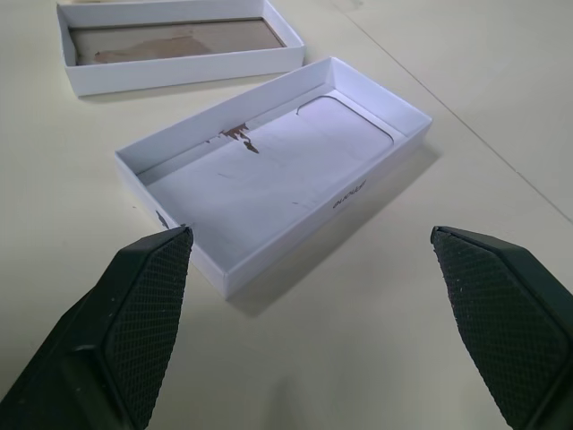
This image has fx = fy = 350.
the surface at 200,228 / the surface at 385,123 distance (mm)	166
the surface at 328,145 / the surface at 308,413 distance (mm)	166
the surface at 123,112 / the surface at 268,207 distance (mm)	124
